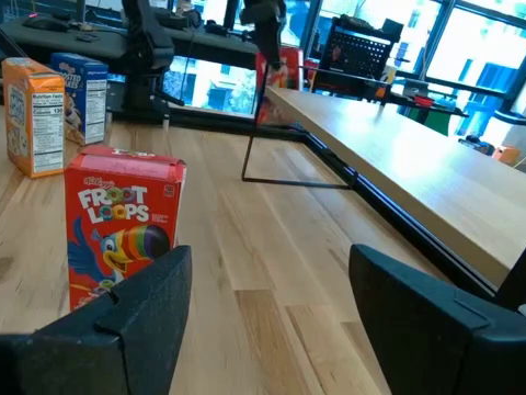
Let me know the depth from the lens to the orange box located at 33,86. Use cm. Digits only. 38.1
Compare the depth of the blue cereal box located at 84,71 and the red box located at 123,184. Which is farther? blue cereal box
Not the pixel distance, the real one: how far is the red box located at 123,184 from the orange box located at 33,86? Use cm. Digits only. 24.3
